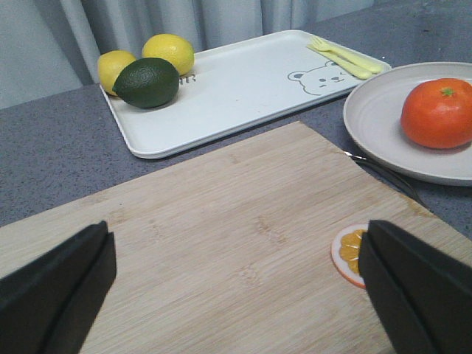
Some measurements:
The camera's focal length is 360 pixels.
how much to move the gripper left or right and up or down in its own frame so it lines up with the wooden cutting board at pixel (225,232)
0.6 centimeters left, then 8.2 centimeters down.
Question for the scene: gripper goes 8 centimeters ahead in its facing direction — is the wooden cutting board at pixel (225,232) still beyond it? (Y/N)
Y.
